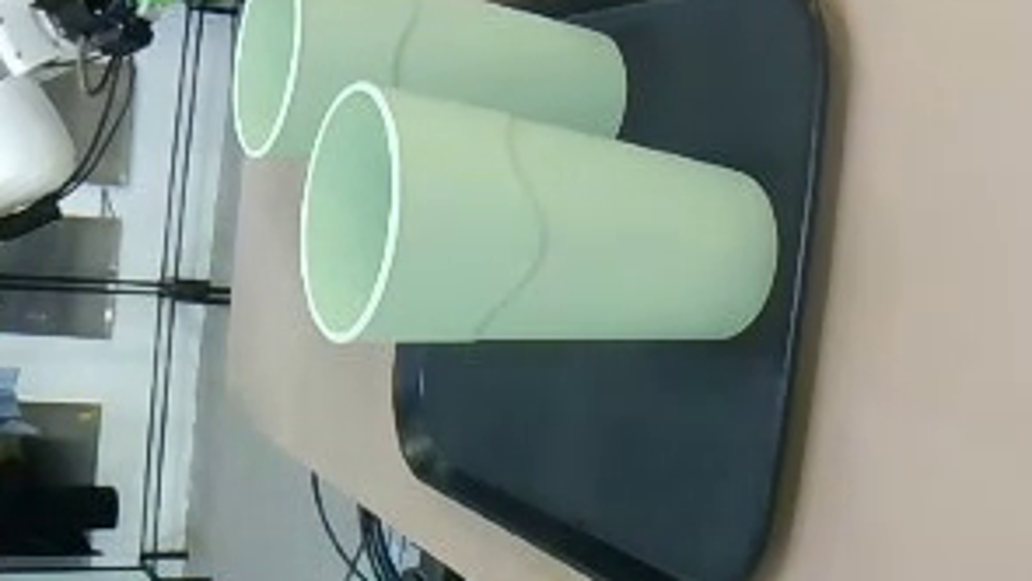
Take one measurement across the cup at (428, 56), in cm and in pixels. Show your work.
True size ≈ 17.0 cm
Endpoints: (236, 56), (620, 56)
Apparent size = 620 - 236 = 384 px
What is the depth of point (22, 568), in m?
4.317
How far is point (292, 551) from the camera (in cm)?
363.4
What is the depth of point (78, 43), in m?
0.984
